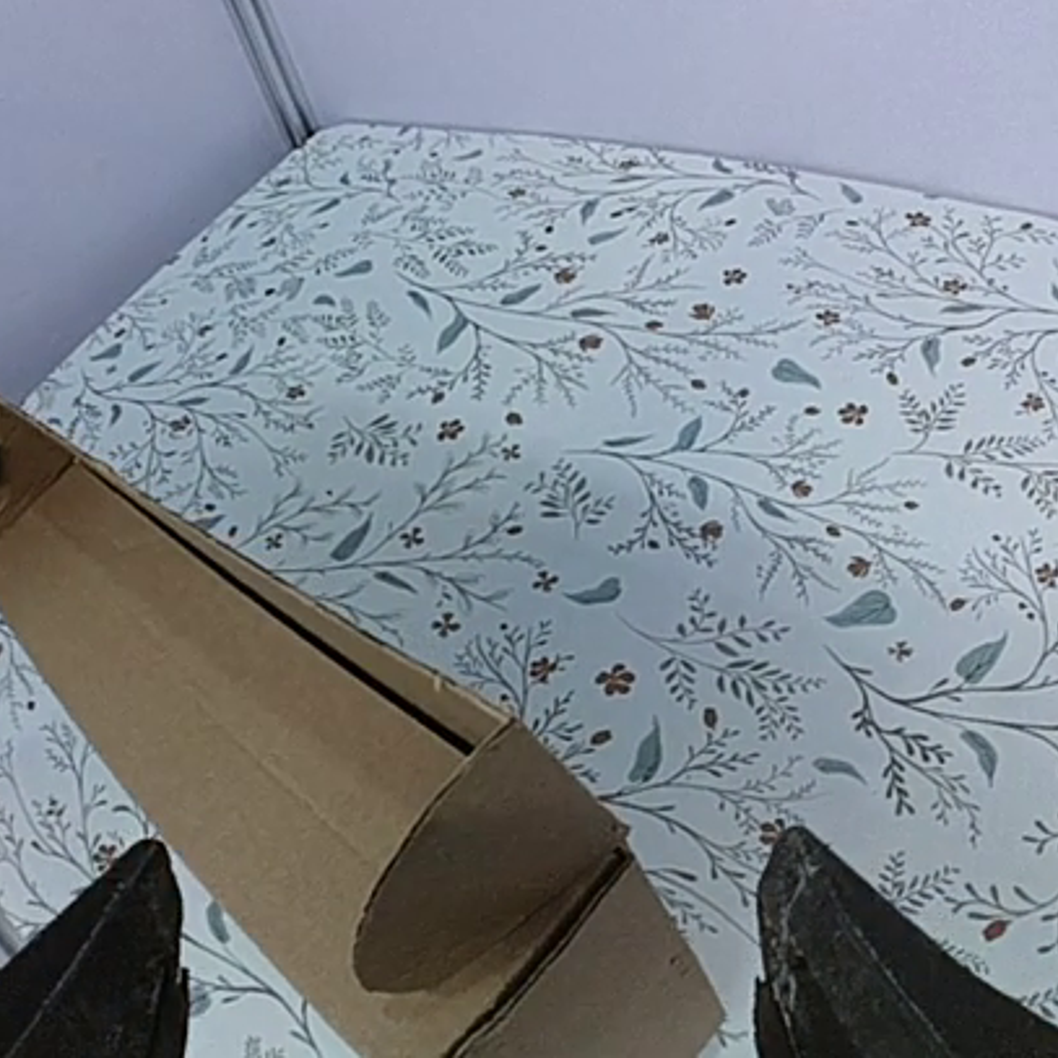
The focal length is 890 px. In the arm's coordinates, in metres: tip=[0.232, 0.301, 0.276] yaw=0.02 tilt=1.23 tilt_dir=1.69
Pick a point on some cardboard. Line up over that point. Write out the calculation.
Cardboard: at (435, 882)
Where the gripper would land: (566, 966)
Error right in the picture ~ -0.014 m
Error up in the picture ~ 0.009 m
Picture right, in the arm's axes = (cos(yaw), sin(yaw)) = (cos(0.02), sin(0.02)) = (1.000, 0.020)
Picture up, in the arm's axes = (-sin(yaw), cos(yaw)) = (-0.020, 1.000)
Move = error right * picture right + error up * picture up = -0.014 * (1.000, 0.020) + 0.009 * (-0.020, 1.000) = (-0.014, 0.009) m
Goal = tip + move = (0.232, 0.301) + (-0.014, 0.009) = (0.218, 0.310) m
Length of the move = sqrt((-0.014)**2 + 0.009**2) = 0.017 m
Already lined up (within 0.02 m)? 0.017 < 0.02, so yes
